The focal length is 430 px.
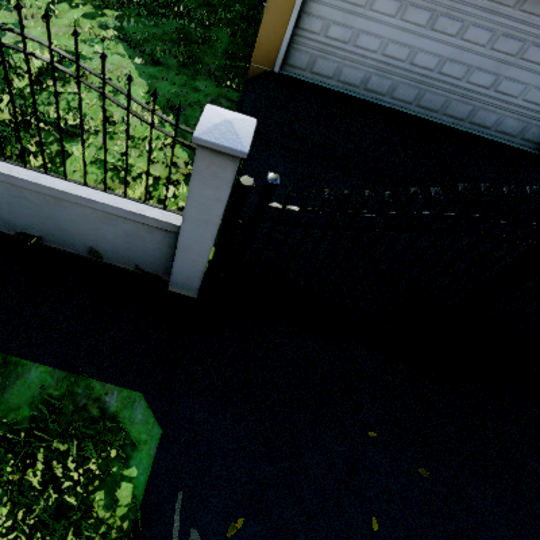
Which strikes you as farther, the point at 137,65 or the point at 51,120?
the point at 137,65

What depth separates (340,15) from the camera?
640 centimetres

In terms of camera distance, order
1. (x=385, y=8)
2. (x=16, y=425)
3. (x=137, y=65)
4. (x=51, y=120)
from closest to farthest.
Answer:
(x=16, y=425)
(x=51, y=120)
(x=385, y=8)
(x=137, y=65)

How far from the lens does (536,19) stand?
616cm

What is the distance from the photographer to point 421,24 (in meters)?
6.40

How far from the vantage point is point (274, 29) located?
6590 millimetres

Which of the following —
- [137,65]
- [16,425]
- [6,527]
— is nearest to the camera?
[6,527]

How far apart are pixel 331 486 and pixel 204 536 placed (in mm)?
1280

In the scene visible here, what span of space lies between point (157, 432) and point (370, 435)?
2218mm

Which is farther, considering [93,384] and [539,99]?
[539,99]

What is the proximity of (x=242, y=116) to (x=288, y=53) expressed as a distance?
4532mm

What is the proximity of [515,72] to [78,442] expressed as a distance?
7.92 meters

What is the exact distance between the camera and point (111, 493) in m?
4.03

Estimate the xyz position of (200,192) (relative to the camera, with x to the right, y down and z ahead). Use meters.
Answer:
(-0.61, -0.69, 3.64)

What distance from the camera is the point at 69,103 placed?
6.06 meters

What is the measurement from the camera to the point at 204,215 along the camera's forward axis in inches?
153

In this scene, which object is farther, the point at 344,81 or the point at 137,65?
the point at 344,81

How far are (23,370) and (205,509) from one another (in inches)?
84.7

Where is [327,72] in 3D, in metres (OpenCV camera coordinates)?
(1.00, -3.49, 7.23)

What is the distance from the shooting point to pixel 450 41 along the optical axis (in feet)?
21.5

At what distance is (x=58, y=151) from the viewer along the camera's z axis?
5517 mm

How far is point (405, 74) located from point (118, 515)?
7.22m

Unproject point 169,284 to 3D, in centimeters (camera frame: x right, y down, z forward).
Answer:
(-118, 13, 499)
